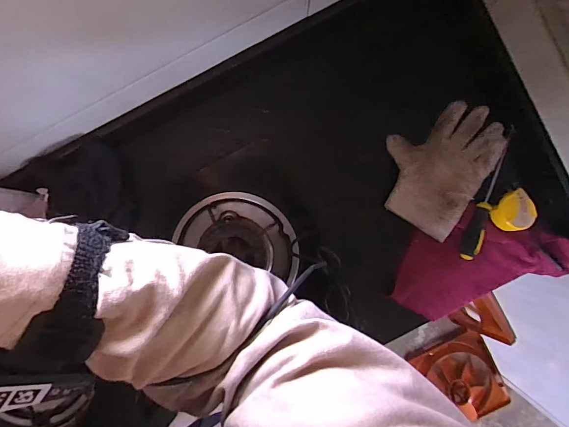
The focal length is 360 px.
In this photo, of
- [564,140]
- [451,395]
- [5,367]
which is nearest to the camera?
[5,367]

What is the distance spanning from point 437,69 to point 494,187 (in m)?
0.234

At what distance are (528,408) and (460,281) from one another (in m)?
1.122

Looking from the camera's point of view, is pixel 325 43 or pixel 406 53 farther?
pixel 325 43

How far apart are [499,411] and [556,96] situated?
1.395 metres

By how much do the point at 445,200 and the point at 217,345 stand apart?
1.765 feet

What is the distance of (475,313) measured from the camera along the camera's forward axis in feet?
4.213

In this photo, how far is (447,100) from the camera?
0.632m

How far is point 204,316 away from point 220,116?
0.475 meters

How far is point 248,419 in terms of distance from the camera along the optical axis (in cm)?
22.0

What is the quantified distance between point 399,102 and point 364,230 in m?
0.251

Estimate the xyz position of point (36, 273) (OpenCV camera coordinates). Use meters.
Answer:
(-0.122, 0.030, 0.175)

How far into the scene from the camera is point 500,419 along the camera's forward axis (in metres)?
1.519

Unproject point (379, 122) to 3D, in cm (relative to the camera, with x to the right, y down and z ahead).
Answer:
(18.4, -17.6, 68.6)

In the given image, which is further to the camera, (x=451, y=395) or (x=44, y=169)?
(x=451, y=395)

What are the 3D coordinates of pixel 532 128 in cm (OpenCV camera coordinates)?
(43.4, -14.8, 62.3)

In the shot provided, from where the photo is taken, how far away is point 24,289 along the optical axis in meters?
0.170

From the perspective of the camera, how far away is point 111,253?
21.3cm

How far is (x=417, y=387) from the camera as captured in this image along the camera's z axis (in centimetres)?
24.2

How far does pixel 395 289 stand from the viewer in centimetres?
65.3

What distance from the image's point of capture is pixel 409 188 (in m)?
0.634

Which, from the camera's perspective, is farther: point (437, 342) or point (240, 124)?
point (437, 342)

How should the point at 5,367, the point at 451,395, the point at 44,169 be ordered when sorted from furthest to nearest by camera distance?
1. the point at 451,395
2. the point at 44,169
3. the point at 5,367
